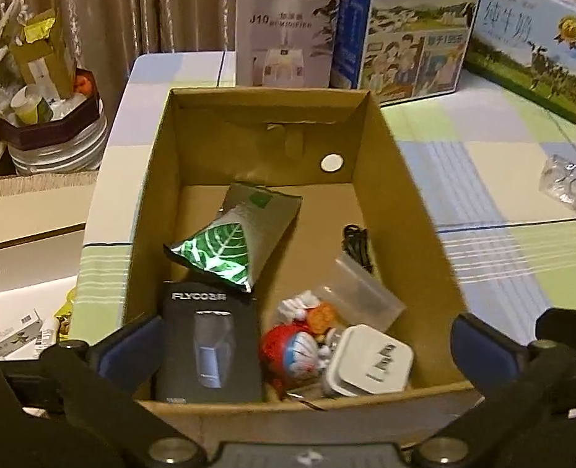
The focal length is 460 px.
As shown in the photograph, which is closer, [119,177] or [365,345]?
[365,345]

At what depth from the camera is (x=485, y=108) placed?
0.722 metres

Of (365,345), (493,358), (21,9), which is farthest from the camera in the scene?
(21,9)

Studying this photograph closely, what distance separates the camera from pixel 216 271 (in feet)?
1.241

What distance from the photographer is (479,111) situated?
0.709 metres

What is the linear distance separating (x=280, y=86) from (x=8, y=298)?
0.591 meters

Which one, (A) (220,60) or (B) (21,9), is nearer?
(A) (220,60)

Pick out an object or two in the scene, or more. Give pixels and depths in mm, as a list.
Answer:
- open brown cardboard box (303, 252): 480 mm

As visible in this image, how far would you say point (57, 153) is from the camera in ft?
3.491

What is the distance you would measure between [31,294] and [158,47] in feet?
3.836

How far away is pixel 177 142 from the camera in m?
0.489

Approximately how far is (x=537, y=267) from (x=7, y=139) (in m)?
1.200

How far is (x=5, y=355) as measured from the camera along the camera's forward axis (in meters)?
0.619

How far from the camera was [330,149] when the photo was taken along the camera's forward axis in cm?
51.7

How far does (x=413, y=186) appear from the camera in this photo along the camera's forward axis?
1.199 feet

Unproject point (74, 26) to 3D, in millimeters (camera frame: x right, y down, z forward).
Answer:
(-806, -756, 1458)

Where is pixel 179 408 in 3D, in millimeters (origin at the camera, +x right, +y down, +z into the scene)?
(-56, 90, 222)

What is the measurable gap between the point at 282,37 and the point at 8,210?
2.269ft
